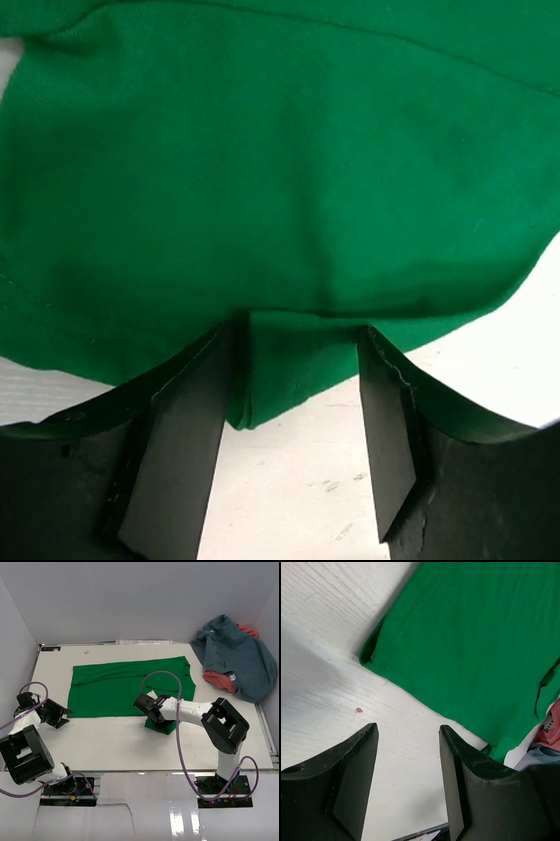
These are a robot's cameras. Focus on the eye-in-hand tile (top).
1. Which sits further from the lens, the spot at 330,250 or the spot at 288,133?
the spot at 330,250
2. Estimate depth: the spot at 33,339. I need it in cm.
12.4 cm
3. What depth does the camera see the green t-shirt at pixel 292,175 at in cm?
13.0 cm
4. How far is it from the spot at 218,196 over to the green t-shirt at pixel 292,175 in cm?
2.2 cm
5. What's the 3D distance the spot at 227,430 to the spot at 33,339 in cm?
8.4 cm
